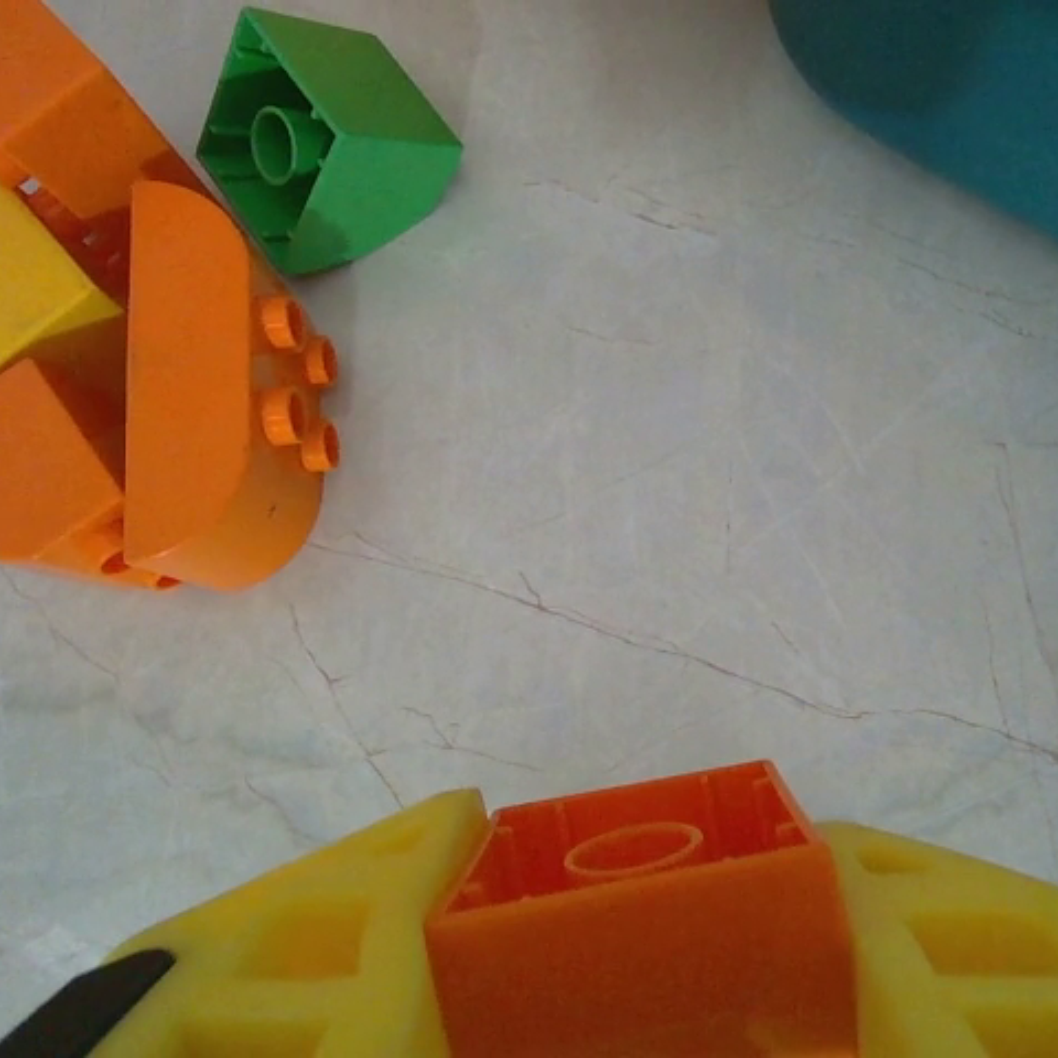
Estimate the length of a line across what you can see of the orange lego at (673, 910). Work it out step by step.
Actual span ~ 3.2 cm
Edges: (437, 910), (843, 910)
Span in pixels = 843 - 437 = 406 px
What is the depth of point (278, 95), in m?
0.159
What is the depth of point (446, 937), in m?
0.065
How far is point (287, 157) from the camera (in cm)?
15.9
